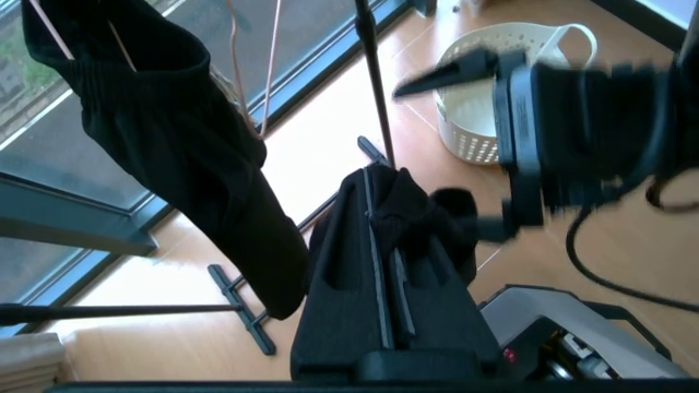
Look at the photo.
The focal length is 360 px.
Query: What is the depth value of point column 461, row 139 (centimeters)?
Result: 112.7 centimeters from the camera.
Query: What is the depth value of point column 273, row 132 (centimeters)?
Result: 148.7 centimeters from the camera.
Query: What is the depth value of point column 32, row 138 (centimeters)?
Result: 99.2 centimeters from the camera.
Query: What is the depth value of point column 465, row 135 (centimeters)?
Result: 108.7 centimeters from the camera.
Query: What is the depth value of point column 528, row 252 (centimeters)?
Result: 120.6 centimeters from the camera.
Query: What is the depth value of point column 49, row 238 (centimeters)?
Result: 104.5 centimeters from the camera.
